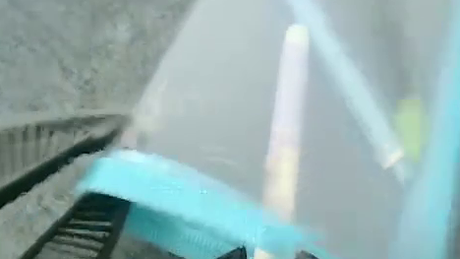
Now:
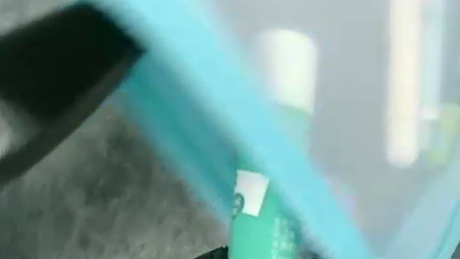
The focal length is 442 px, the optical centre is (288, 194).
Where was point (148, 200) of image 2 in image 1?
out of view
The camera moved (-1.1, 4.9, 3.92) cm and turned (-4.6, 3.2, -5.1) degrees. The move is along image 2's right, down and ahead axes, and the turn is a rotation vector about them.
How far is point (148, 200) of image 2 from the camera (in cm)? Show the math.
Match in image 1: out of view, so can't triangulate
Estimated depth ≈ 20.6 cm
